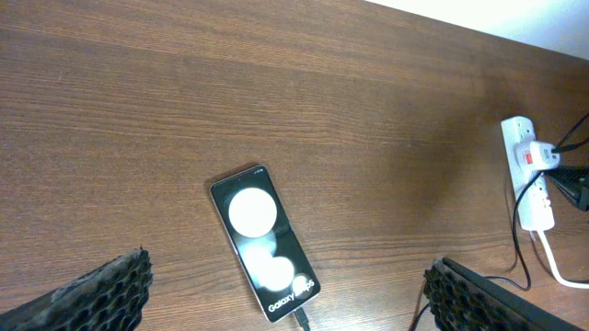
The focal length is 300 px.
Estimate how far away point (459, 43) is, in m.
0.568
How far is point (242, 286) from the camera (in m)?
0.330
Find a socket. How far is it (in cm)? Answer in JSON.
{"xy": [535, 210], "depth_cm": 51.2}
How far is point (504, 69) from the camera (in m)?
0.609
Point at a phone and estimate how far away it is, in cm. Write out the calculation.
Position in the image: (267, 246)
Edge pixels: (234, 176), (296, 308)
Span in pixels = √((296 − 234)² + (308 − 176)²) = 146 px
Actual span ≈ 16.4 cm
Depth = focal length × actual span ÷ span in pixels = 300 × 16.4 ÷ 146 = 33.7 cm
